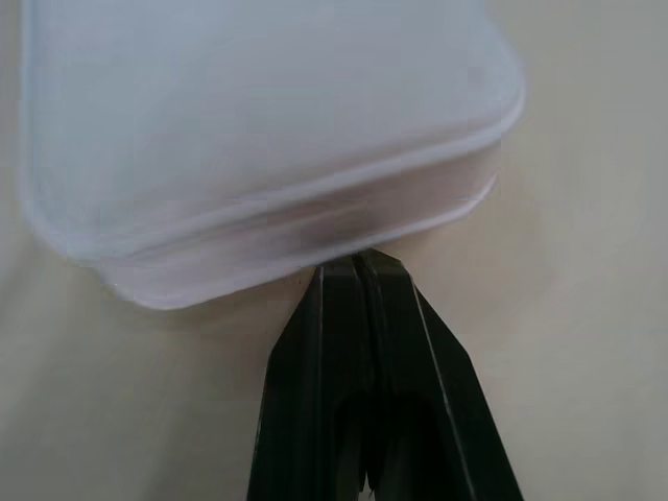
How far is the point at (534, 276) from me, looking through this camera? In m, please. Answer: ~0.102 meters
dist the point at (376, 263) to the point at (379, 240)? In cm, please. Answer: ~1.1 centimeters
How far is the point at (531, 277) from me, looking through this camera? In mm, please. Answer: ~102 millimeters
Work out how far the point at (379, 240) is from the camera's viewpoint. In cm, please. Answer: ~8.8 centimeters
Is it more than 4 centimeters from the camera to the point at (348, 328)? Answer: yes
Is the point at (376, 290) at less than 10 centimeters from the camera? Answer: yes
